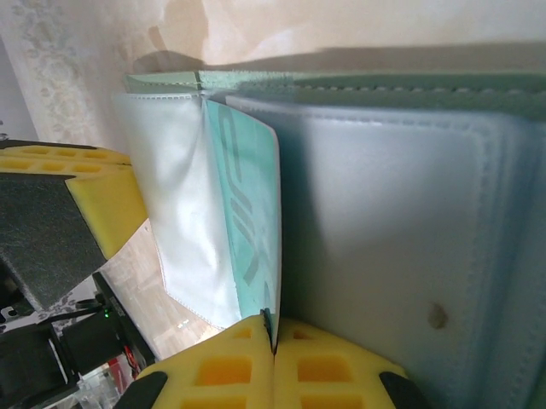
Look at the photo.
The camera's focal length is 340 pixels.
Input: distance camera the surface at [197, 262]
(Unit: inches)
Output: It's about 5.5 in away.
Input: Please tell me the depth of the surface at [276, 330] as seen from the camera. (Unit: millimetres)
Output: Its depth is about 78 mm.
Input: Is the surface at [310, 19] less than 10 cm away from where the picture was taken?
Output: Yep.
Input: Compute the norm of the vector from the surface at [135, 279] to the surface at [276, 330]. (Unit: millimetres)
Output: The distance is about 246 mm.
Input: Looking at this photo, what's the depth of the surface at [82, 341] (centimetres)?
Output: 38.5 cm from the camera.
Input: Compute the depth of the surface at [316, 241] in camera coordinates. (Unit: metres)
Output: Its depth is about 0.077 m.
